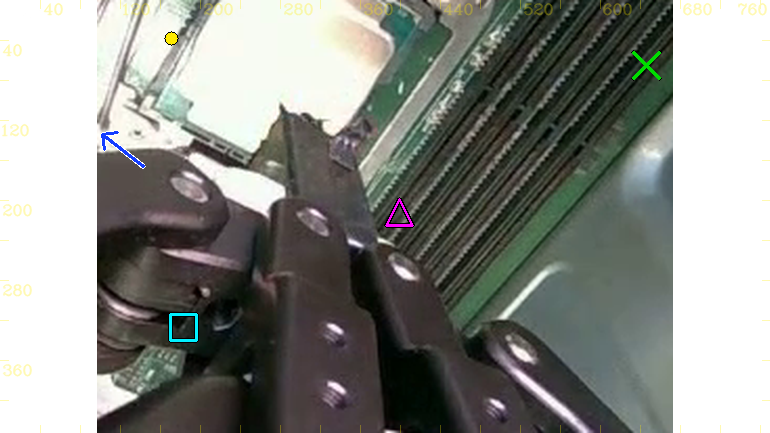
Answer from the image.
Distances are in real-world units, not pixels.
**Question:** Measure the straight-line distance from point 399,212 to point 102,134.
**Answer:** About 8.3 centimetres

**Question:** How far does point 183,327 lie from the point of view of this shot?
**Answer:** About 11.0 centimetres

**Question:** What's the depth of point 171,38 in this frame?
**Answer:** About 19.7 centimetres

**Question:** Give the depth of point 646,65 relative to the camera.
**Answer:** About 21.5 centimetres

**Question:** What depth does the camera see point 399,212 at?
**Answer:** About 23.1 centimetres

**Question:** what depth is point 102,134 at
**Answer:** About 20.8 centimetres

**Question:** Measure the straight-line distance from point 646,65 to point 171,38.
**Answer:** About 11.6 centimetres

